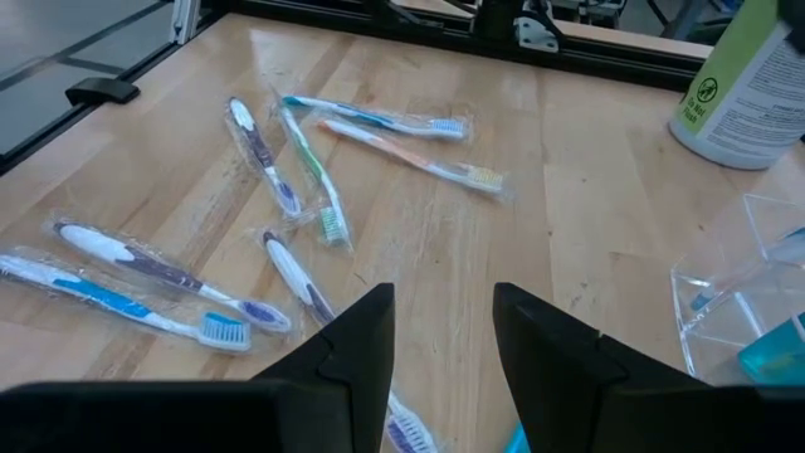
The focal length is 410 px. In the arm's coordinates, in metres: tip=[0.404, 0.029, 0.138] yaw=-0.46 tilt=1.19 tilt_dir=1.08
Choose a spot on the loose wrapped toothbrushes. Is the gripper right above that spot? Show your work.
Loose wrapped toothbrushes: pixel (287, 194)
Where the gripper would land: below the image
Error right in the image ≈ -0.092 m
Error up in the image ≈ 0.184 m
Image right, in the arm's axes = (cos(yaw), sin(yaw)) = (cos(-0.46), sin(-0.46)) = (0.896, -0.444)
Image up, in the arm's axes = (-sin(yaw), cos(yaw)) = (0.444, 0.896)
Move = error right * image right + error up * image up = -0.092 * (0.896, -0.444) + 0.184 * (0.444, 0.896) = (-0.001, 0.206) m
Goal = tip + move = (0.404, 0.029) + (-0.001, 0.206) = (0.403, 0.235) m
Length of the move = sqrt((-0.001)^2 + 0.206^2) = 0.206 m
Lined up (within 0.02 m)? 0.206 >= 0.02, so no
